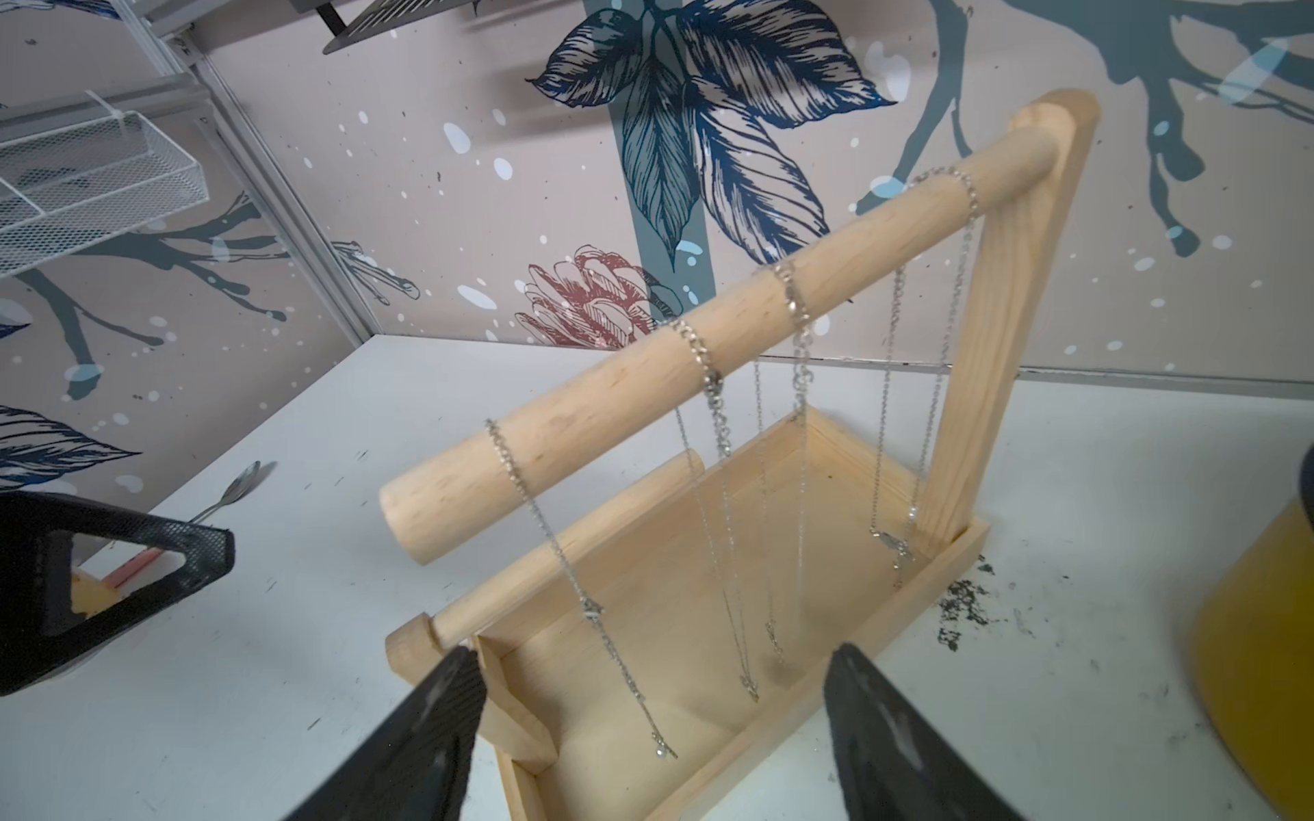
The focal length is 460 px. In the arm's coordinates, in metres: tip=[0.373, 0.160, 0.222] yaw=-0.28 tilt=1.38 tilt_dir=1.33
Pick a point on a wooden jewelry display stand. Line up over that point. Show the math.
Wooden jewelry display stand: at (563, 725)
Going straight down, the gripper lands: below the image
Gap right in the image ≈ -0.100 m
Gap up in the image ≈ 0.067 m
Image right, in the arm's axes = (cos(yaw), sin(yaw)) = (cos(-0.28), sin(-0.28)) = (0.961, -0.276)
Image up, in the arm's axes = (-sin(yaw), cos(yaw)) = (0.276, 0.961)
Move = gap right * image right + gap up * image up = -0.100 * (0.961, -0.276) + 0.067 * (0.276, 0.961) = (-0.078, 0.092) m
Goal = tip + move = (0.373, 0.160) + (-0.078, 0.092) = (0.295, 0.252) m
Distance to move = sqrt((-0.078)^2 + 0.092^2) = 0.121 m
Lined up to begin with (within 0.02 m)? 0.121 >= 0.02, so no
